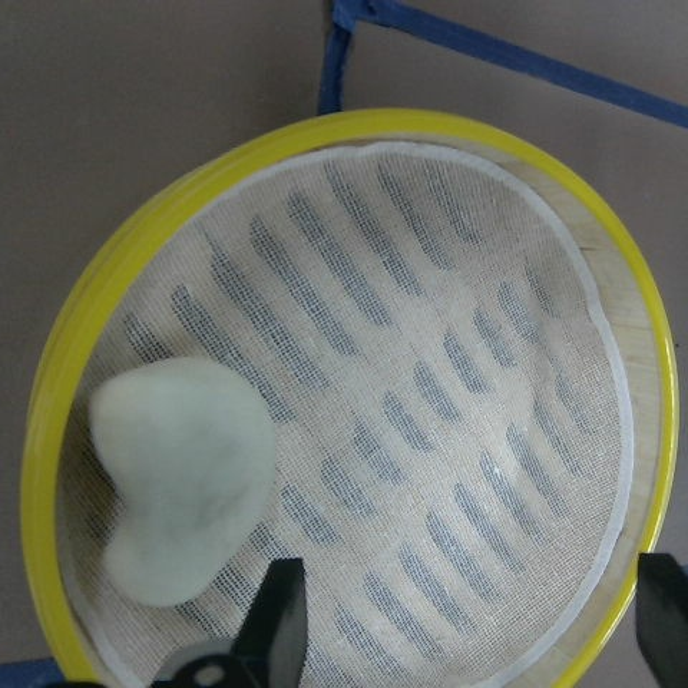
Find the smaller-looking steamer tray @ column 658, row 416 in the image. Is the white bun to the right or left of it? left
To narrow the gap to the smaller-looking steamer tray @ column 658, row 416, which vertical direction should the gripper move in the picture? up
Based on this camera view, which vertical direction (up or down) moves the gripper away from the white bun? down
